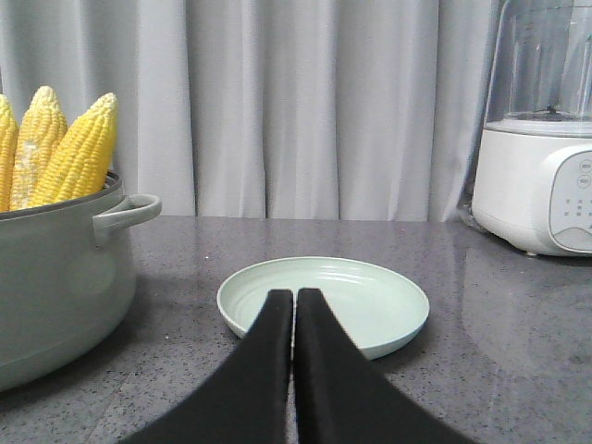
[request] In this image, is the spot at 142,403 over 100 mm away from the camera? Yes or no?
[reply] yes
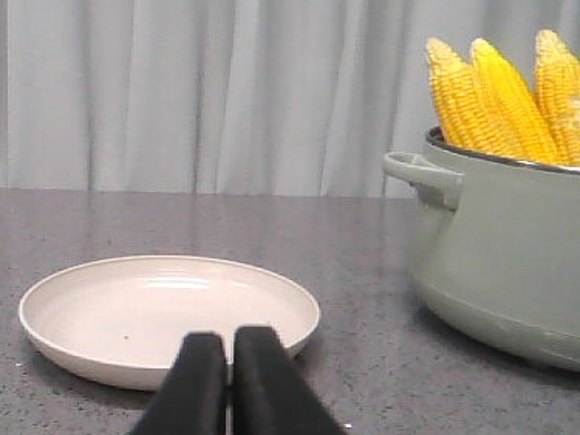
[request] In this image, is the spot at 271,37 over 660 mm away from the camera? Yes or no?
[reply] yes
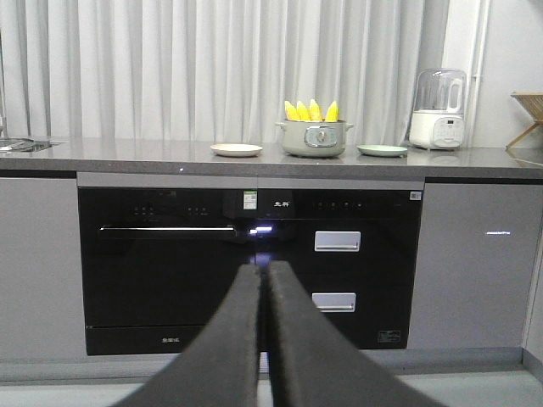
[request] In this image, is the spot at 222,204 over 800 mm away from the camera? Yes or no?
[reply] yes
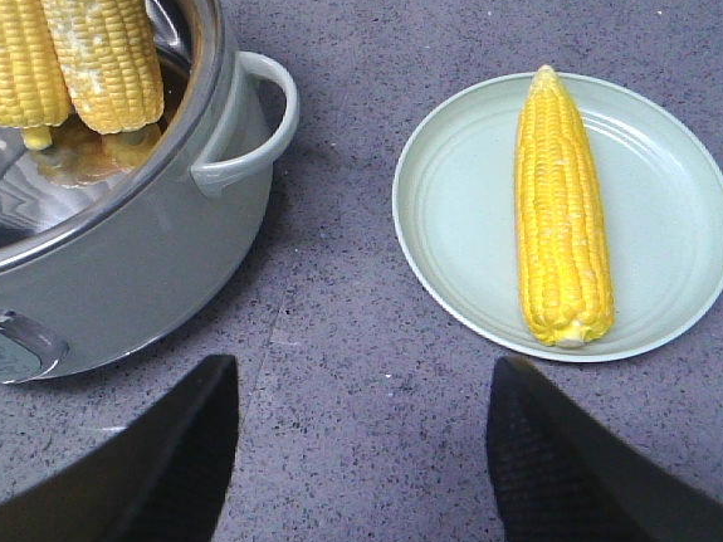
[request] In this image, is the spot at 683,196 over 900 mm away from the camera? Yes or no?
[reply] no
